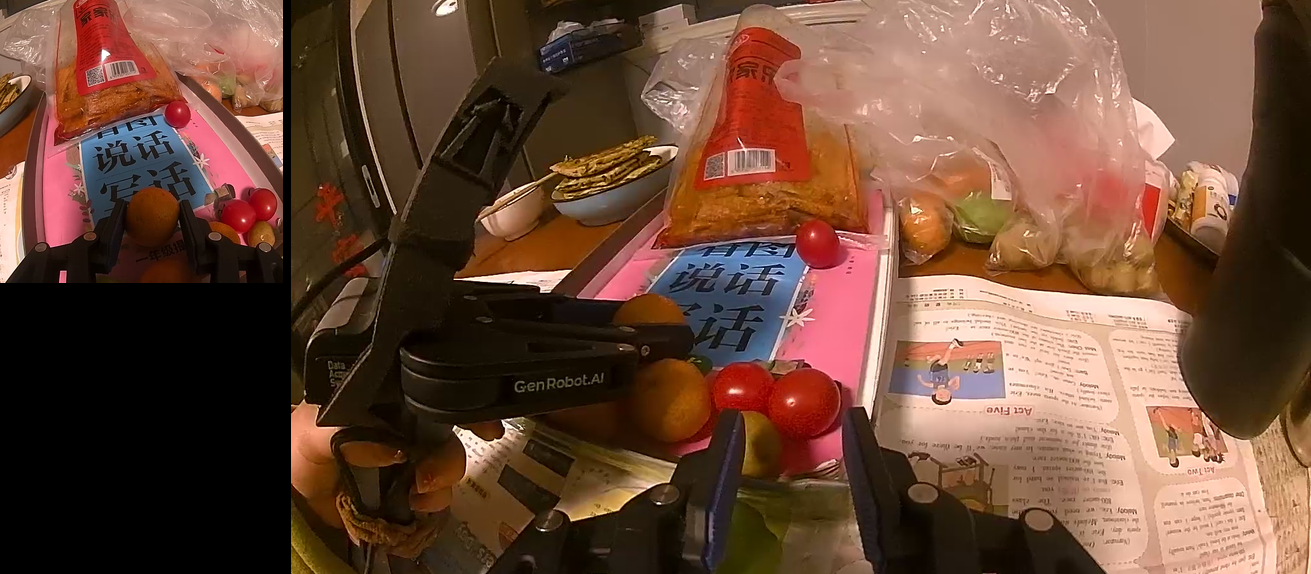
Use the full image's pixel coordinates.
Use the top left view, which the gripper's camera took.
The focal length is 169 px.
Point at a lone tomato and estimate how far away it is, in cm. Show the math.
Location: (178, 114)
Edges: (174, 100), (179, 128)
Span in pixels = √((179 − 174)² + (128 − 100)²) = 28 px
True span ≈ 3.4 cm
Distance from the camera = focal length × true span ÷ span in pixels = 169 × 3.4 ÷ 28 = 20.5 cm
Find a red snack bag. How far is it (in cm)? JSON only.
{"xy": [109, 64], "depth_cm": 16.1}
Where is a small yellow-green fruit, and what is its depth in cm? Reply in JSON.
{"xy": [261, 234], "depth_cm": 10.4}
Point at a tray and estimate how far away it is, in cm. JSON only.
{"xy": [30, 165], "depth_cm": 13.6}
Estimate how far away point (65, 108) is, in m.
0.177
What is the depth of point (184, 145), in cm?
18.8
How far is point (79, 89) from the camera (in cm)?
16.7
